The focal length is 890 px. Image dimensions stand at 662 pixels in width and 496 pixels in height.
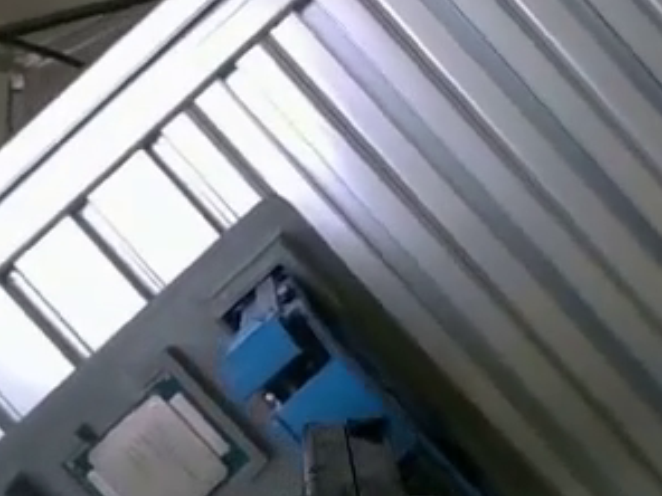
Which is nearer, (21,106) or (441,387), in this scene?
(441,387)

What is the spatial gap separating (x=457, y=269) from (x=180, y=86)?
133mm

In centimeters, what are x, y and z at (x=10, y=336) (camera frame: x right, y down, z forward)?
(-12.9, 3.6, 35.2)

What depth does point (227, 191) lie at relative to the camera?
13.97 inches

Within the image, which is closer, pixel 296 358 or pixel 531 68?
pixel 296 358

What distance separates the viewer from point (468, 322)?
0.360m

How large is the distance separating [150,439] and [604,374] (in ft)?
0.590

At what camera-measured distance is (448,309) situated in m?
0.359

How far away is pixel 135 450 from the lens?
33.4cm

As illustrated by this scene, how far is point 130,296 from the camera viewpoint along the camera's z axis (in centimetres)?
35.4

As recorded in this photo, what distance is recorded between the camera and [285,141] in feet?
1.163

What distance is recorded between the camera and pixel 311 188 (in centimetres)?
35.5

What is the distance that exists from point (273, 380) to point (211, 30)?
185mm

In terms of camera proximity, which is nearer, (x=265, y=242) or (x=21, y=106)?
(x=265, y=242)

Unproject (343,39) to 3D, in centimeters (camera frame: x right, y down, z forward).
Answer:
(0.5, -8.4, 35.4)

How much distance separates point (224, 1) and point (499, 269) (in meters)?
0.154

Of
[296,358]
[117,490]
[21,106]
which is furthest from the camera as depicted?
[21,106]

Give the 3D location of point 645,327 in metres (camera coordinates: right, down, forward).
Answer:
(0.124, 0.031, 0.363)

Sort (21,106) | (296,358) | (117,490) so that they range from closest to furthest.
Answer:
1. (296,358)
2. (117,490)
3. (21,106)

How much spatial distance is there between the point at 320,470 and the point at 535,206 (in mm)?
238

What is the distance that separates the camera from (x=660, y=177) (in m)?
0.360

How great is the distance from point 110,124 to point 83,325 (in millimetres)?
82

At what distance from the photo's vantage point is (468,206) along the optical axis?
35.8 cm
